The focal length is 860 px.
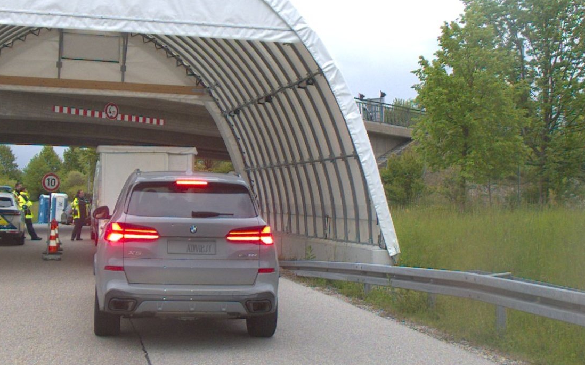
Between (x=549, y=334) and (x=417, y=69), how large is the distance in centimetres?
1950

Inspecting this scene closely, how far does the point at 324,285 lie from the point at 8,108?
23946mm

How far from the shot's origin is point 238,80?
23361 millimetres

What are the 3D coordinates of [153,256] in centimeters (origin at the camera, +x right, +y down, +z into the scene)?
(-138, 70, 843)

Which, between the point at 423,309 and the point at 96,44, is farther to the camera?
the point at 96,44

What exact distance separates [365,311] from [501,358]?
10.6ft

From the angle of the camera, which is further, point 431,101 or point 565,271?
point 431,101

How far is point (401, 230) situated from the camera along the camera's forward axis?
19244 mm

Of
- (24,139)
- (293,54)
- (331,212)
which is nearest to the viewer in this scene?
(293,54)

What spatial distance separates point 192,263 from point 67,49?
18255 mm

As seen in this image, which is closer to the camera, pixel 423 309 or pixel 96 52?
pixel 423 309

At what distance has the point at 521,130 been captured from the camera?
30923mm

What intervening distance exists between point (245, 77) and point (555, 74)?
16452 millimetres

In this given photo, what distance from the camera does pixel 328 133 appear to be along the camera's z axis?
756 inches

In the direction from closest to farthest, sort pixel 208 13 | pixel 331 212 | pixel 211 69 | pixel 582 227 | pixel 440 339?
pixel 440 339, pixel 582 227, pixel 208 13, pixel 331 212, pixel 211 69

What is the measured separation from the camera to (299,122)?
814 inches

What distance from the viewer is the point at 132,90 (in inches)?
1011

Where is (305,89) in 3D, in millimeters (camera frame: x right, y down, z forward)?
(269, -2005, 19495)

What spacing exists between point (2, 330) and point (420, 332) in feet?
15.6

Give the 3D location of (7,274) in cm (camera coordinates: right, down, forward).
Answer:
(-531, 164, 1568)

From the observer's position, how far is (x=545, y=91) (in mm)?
31120

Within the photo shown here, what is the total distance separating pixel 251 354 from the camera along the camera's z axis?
8.34 meters

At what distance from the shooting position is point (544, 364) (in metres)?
8.29
